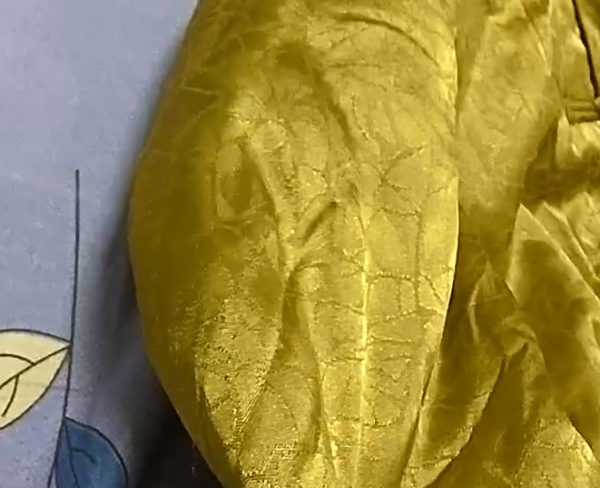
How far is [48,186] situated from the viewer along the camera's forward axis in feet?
0.725

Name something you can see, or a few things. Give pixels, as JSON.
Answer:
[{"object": "gold satin jacket", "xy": [458, 228]}]

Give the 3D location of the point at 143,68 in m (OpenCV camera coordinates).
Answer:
(-0.061, -0.071, 0.257)

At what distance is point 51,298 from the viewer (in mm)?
206

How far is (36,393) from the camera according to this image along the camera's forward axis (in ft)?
0.628

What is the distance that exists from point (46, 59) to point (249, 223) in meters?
0.136

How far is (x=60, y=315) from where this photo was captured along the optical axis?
20.5cm

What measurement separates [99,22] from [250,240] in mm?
153

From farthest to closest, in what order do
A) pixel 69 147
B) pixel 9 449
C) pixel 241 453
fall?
pixel 69 147 → pixel 9 449 → pixel 241 453

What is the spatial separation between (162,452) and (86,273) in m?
0.064

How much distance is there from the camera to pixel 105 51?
253 mm

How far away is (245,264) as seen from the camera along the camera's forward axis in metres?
0.152

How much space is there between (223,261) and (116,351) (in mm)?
74

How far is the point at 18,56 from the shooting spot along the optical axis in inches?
9.29

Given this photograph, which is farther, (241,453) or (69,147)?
(69,147)

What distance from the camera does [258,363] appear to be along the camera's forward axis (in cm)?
14.0

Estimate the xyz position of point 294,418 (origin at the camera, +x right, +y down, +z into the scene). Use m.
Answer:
(-0.001, 0.035, 0.135)

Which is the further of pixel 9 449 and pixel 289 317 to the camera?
pixel 9 449
